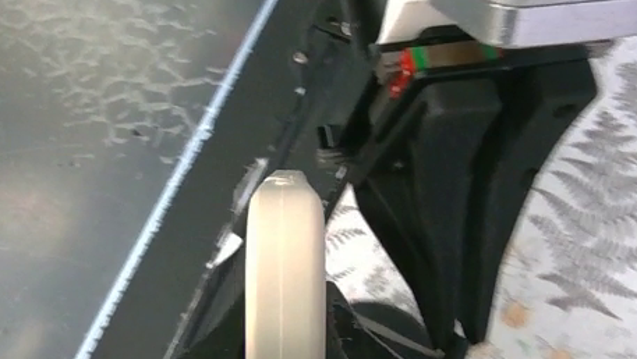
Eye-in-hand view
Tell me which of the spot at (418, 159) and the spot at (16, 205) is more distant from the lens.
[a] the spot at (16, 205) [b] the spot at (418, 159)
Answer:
[a] the spot at (16, 205)
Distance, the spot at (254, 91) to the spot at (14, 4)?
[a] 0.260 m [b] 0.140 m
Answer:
[a] 0.260 m
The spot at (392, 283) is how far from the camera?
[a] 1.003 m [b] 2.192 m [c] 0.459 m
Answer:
[c] 0.459 m
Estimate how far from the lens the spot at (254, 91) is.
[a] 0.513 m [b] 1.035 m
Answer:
[a] 0.513 m
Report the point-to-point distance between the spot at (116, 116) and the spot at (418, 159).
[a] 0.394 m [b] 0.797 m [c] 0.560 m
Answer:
[a] 0.394 m
